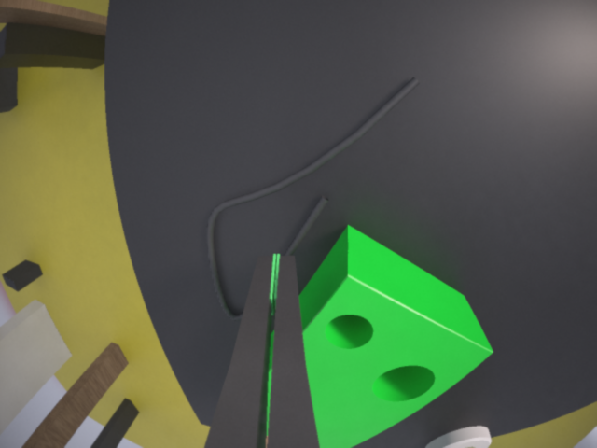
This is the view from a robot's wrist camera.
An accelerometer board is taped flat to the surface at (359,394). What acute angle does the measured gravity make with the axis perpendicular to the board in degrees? 0
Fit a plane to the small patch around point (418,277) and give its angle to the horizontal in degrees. 90
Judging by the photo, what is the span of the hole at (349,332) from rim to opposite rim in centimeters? 2.2
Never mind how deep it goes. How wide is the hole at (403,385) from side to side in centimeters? 3.6
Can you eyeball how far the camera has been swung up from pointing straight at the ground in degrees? 23
